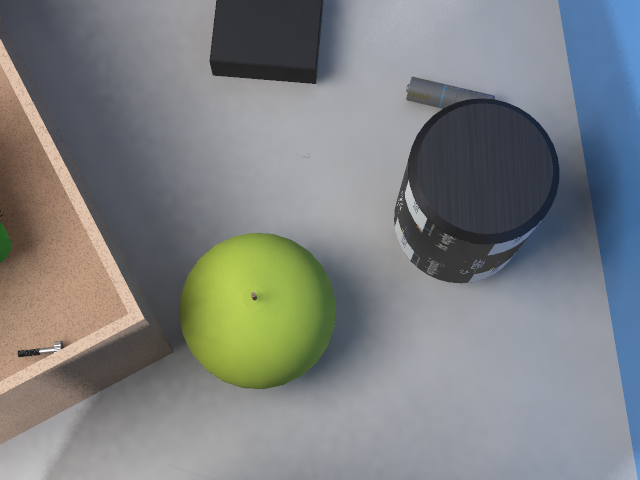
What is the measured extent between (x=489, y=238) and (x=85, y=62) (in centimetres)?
27.8

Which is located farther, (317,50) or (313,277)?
(317,50)

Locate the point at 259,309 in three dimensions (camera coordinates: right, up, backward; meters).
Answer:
(-0.030, -0.035, -0.589)

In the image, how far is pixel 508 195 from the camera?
56.8cm

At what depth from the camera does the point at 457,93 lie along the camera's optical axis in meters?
0.68

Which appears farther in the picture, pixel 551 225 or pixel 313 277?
pixel 551 225

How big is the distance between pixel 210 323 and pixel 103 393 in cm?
10.0

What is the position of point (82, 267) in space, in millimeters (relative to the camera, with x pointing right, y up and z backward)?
(-135, -16, -668)

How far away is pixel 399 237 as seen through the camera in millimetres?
662

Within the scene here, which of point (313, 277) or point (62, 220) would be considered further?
point (62, 220)

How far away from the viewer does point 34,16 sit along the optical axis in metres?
0.70

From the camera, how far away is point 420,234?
1.983 feet

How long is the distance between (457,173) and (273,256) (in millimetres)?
104

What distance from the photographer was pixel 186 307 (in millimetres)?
607

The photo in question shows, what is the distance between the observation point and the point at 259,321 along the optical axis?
589mm

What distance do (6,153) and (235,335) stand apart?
0.636ft

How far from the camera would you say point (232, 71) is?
687 millimetres
